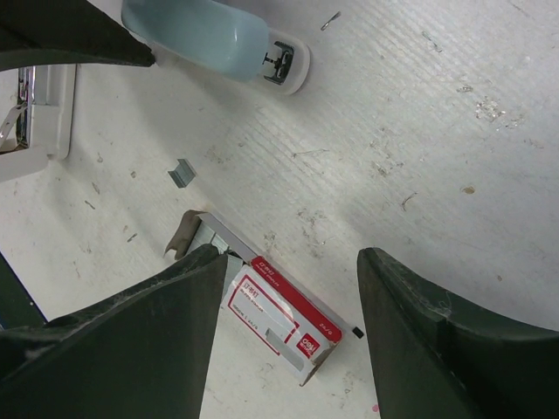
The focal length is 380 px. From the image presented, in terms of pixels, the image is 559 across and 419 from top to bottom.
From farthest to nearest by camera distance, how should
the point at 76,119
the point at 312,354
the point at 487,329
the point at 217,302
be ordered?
the point at 76,119, the point at 312,354, the point at 217,302, the point at 487,329

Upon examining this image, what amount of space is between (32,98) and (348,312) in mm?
265

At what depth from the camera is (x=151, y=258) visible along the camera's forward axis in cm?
28.2

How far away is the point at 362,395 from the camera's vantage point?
214 mm

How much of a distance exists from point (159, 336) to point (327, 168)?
14.1cm

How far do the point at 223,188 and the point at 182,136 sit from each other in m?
0.045

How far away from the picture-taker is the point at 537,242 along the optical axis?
0.160 m

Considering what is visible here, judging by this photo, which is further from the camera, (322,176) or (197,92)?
(197,92)

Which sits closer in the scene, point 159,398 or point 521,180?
point 159,398

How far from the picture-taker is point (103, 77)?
0.278 metres

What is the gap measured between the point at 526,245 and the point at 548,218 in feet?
0.048

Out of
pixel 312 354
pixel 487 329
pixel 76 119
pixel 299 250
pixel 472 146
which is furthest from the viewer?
pixel 76 119

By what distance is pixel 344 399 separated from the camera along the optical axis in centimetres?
22.0

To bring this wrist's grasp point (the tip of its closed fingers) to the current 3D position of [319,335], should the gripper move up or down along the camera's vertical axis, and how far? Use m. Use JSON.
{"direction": "down", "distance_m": 0.049}

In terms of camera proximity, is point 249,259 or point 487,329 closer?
point 487,329

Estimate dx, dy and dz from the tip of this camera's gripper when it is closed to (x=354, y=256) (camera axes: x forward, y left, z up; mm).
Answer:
(54, -36, -7)

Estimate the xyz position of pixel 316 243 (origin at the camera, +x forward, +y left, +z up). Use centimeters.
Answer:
(21.3, -2.1, -1.9)

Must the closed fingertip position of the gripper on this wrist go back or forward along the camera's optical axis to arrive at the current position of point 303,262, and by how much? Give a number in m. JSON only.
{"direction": "forward", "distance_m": 0.070}

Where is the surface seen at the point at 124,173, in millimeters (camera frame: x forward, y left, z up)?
(282, 113, 27)

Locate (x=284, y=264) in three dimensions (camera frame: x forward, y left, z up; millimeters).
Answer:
(226, -3, -32)

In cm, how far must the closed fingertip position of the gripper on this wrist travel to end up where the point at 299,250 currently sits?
7.1

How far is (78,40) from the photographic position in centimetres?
20.2

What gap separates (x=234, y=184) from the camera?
0.772 ft

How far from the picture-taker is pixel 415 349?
80 mm

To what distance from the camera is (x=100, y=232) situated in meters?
0.306

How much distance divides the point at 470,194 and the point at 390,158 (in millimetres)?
41

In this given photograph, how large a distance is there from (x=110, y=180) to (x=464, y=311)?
272 millimetres
